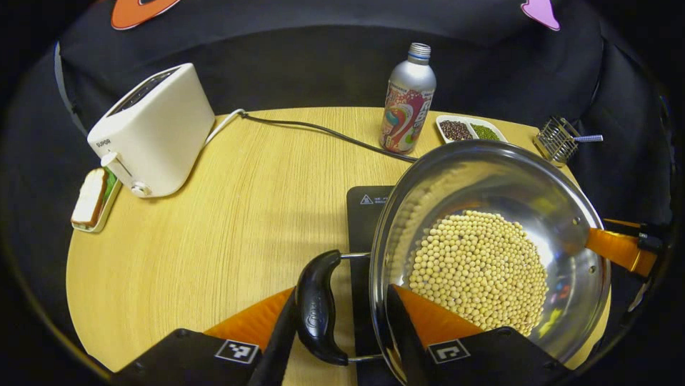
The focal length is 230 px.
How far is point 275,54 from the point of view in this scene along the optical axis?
1.158 ft

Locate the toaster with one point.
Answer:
(154, 128)

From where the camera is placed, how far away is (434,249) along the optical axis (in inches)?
7.62

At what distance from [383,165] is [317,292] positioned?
0.824 ft

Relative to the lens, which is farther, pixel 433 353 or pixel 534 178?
pixel 534 178

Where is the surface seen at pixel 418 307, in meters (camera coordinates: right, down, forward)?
(0.040, 0.069, 0.103)

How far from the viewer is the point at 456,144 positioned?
0.177 m

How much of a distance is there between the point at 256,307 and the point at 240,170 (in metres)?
0.265

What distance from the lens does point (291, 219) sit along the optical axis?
28.0cm

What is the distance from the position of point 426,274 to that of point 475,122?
36.9 cm

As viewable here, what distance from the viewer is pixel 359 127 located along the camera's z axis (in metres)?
0.378

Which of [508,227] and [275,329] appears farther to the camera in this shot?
[508,227]

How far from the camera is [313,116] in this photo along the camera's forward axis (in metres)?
0.400

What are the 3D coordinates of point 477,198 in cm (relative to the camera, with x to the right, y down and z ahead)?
(14.2, 0.6, 21.1)

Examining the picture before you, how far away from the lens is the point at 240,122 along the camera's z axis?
1.299 ft

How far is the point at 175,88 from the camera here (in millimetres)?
229

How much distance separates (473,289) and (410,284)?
6.3 centimetres

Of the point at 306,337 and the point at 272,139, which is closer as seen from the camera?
the point at 306,337
